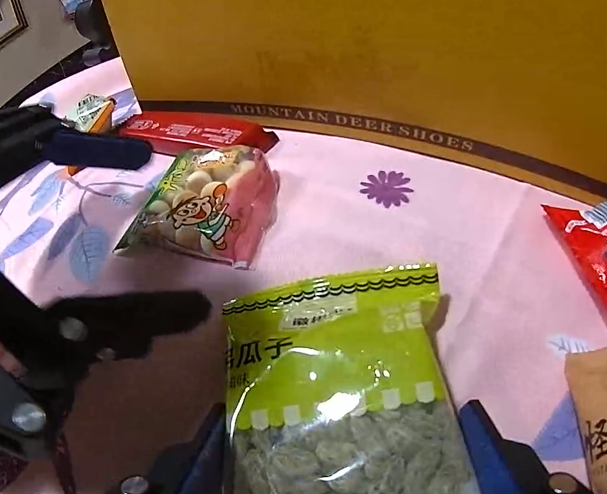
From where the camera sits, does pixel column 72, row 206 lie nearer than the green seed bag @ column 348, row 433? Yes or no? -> no
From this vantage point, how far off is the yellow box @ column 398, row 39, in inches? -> 5.9 in
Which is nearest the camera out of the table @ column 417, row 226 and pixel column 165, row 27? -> the table @ column 417, row 226
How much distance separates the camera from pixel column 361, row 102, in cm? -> 18.6 cm
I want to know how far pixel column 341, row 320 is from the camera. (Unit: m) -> 0.119 m
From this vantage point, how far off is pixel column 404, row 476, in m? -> 0.084 m
